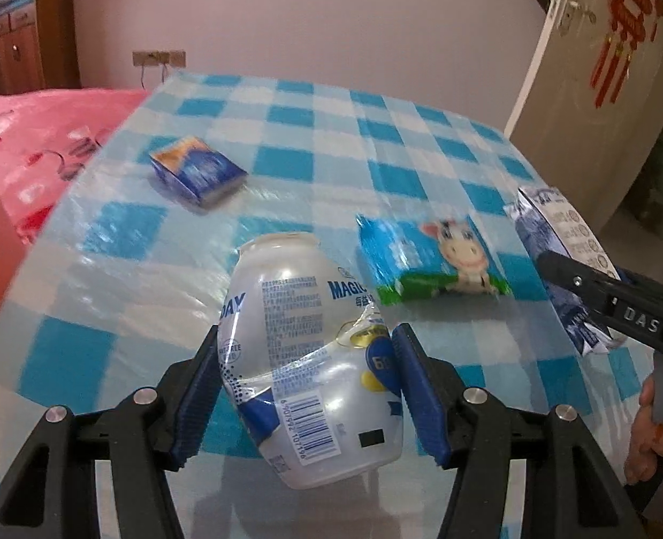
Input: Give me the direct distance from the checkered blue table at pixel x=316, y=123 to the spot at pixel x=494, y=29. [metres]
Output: Roughly 1.321 m.
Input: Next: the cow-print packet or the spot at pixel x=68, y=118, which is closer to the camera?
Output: The nearer one is the cow-print packet.
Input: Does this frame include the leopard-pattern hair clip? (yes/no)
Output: no
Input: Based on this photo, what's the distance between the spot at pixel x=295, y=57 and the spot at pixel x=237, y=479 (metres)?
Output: About 1.559 m.
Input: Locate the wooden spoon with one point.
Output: No wooden spoon in view, so I can't say.
